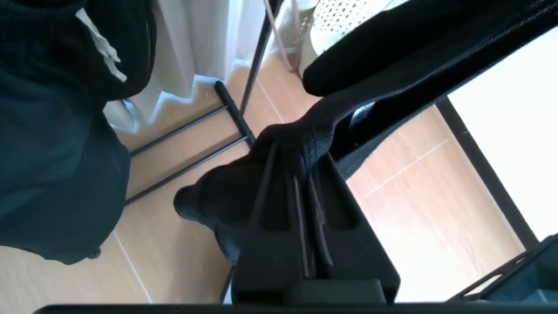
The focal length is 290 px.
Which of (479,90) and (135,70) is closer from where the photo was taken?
(135,70)

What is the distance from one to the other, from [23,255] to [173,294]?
55.8 centimetres

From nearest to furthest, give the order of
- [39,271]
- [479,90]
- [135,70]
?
[135,70]
[39,271]
[479,90]

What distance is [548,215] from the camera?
135.1cm

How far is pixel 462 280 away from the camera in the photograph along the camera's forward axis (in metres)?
1.397

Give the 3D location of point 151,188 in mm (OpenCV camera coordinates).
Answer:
(-507, 132, 1168)

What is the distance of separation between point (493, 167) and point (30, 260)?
2099mm

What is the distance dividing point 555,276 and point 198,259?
107.1cm

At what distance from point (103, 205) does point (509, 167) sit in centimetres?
171.6

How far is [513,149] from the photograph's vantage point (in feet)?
4.394

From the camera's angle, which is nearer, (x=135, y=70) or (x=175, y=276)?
(x=135, y=70)

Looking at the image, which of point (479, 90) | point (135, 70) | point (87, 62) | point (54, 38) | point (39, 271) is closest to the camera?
point (54, 38)

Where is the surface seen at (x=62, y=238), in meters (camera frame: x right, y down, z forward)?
(-0.281, 0.108, 0.374)

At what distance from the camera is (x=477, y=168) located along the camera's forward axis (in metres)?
1.530

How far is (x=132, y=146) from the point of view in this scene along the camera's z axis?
119.6 cm

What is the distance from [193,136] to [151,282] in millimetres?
612

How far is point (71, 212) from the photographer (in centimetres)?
36.7

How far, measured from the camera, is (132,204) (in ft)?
3.768

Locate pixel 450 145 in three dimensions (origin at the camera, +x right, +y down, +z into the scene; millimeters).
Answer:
(951, -62, 1541)

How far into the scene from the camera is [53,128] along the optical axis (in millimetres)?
260

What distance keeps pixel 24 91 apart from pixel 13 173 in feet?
0.224

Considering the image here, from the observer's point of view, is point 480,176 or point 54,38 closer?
point 54,38

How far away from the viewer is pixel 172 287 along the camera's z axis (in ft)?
3.691
